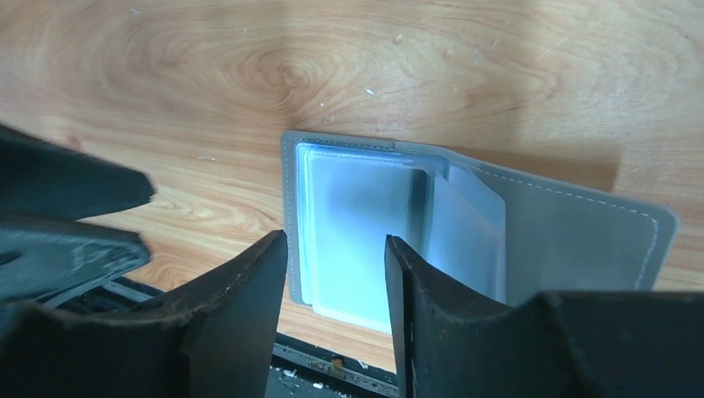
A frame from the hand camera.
Input: Which is nearer in depth, the card holder near 581,240 or the spot at pixel 27,230?
Output: the spot at pixel 27,230
Input: Which is nearer in depth, the spot at pixel 187,172 or the spot at pixel 372,147?
Output: the spot at pixel 372,147
Input: Which is nearer in depth, the spot at pixel 269,260 or the spot at pixel 190,94?
Output: the spot at pixel 269,260
